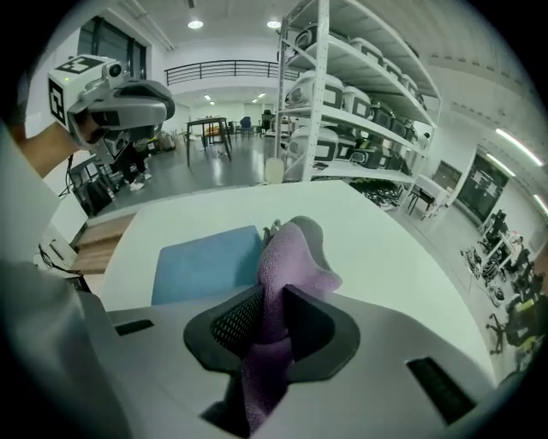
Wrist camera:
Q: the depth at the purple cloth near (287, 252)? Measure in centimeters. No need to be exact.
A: 11 centimetres
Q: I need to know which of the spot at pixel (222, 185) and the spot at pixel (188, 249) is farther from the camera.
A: the spot at pixel (222, 185)
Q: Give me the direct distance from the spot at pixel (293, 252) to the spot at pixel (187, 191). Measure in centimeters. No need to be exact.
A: 163 centimetres
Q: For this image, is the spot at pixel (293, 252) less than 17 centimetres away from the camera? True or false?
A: true
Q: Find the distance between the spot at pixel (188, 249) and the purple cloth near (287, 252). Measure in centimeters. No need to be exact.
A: 14 centimetres
